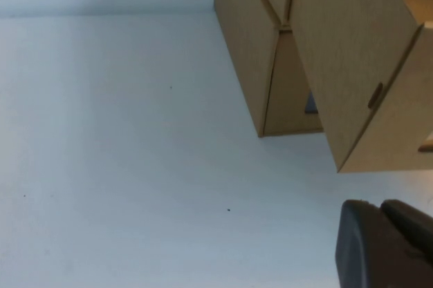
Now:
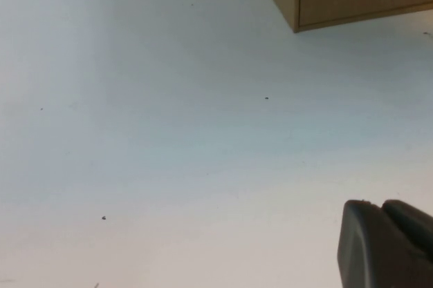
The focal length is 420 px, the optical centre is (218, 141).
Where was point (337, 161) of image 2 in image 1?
[281, 287]
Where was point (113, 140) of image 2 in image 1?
[89, 241]
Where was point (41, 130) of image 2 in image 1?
[23, 221]
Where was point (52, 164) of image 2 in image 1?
[33, 263]
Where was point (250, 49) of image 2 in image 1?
[219, 150]
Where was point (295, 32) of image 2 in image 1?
[260, 136]
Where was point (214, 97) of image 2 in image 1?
[183, 201]
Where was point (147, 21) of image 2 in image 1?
[128, 101]
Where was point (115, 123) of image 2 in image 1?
[92, 222]
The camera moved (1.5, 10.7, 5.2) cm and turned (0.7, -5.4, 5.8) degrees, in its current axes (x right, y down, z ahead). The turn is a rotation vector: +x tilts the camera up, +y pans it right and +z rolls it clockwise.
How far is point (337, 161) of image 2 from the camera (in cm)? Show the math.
Match in image 1: (281, 287)
Lens distortion: small
Without the rotation = (281, 287) rotated by (-0.7, 5.4, -5.8) degrees = (338, 287)
Disparity in y = 287 - 161 = 126 px
Pixels from centre = 287 - 141 = 146 px
Depth = (focal length * move down - pixels from centre * move ahead) / disparity = (420 * 10.7 - 146 * 5.2) / 126 = (4494 - 759.2) / 126 = 3734.8 / 126 = 29.6 cm
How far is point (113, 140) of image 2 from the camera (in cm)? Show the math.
Match in image 1: (89, 241)
Lens distortion: small
Without the rotation = (89, 241) rotated by (-0.7, 5.4, -5.8) degrees = (142, 254)
Disparity in y = 254 - 140 = 114 px
Pixels from centre = 254 - 141 = 113 px
Depth = (focal length * move down - pixels from centre * move ahead) / disparity = (420 * 10.7 - 113 * 5.2) / 114 = (4494 - 587.6) / 114 = 3906.4 / 114 = 34.3 cm
